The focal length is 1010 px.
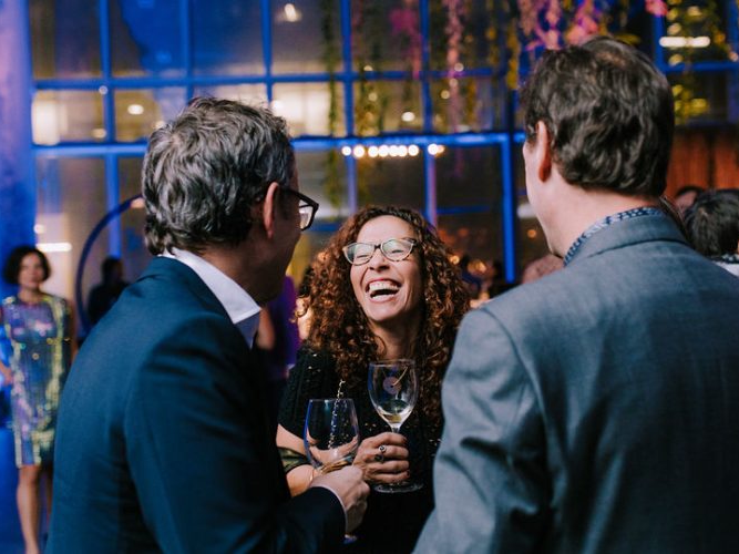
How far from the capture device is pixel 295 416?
2.53 m

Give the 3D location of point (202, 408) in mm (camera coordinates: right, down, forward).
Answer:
(-217, 171, 1324)

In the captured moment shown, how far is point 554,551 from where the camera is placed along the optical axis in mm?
1193

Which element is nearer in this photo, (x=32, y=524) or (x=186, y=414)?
(x=186, y=414)

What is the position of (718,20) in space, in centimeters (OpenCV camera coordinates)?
(326, -240, 940)

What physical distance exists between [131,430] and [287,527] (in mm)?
257

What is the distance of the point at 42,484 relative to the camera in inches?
301

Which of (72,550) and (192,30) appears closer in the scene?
(72,550)

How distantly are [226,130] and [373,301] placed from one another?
1.23 meters

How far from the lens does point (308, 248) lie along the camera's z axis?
1391 cm

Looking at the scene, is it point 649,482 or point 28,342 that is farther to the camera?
point 28,342

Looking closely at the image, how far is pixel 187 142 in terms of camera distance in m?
1.50

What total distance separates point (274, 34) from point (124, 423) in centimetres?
1365

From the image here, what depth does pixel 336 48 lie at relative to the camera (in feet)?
37.1

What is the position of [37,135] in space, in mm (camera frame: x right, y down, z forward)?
(-4653, -1979, 14335)

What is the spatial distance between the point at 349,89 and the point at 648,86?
13068mm

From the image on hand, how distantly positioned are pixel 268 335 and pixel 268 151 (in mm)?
4254

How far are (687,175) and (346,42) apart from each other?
4.95m

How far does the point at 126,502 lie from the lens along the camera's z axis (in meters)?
1.39

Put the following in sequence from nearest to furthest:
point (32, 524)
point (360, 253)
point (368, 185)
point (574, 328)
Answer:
point (574, 328)
point (360, 253)
point (32, 524)
point (368, 185)

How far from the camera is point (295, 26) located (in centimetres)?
1450

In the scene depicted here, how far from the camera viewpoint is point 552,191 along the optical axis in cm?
130

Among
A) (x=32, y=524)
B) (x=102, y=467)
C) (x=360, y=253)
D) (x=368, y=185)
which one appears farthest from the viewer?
(x=368, y=185)
